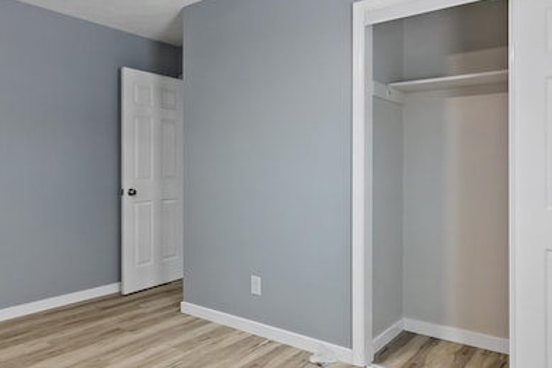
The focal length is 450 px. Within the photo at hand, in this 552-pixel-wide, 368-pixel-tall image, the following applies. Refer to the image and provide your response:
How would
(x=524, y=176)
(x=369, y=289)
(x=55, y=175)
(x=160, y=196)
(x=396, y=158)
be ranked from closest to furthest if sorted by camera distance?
(x=524, y=176) → (x=369, y=289) → (x=396, y=158) → (x=55, y=175) → (x=160, y=196)

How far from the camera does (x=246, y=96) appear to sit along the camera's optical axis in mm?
3302

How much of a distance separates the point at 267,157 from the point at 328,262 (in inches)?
33.7

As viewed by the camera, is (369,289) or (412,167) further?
(412,167)

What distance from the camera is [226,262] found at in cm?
341

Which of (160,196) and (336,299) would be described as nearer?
(336,299)

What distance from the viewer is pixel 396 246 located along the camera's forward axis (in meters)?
3.25

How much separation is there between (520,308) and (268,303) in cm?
158

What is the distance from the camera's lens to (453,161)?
3135 mm

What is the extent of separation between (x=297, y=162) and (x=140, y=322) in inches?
69.0

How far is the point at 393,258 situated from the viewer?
320cm

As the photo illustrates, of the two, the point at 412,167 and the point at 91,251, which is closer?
the point at 412,167

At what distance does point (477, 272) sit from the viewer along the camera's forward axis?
306 cm

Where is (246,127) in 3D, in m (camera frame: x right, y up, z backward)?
(-0.22, 0.41, -3.30)

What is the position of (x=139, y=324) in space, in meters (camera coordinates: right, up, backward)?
(-1.05, -1.08, -3.36)

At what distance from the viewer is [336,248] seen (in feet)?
9.27

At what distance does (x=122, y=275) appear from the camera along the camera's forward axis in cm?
421

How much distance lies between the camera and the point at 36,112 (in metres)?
3.69

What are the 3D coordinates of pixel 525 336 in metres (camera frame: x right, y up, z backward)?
(1.20, -0.73, -2.17)

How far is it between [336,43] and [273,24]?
1.81 ft

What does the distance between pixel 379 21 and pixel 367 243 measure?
1.30m

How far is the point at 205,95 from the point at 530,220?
242cm

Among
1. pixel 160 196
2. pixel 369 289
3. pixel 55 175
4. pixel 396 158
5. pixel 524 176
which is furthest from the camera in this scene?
pixel 160 196
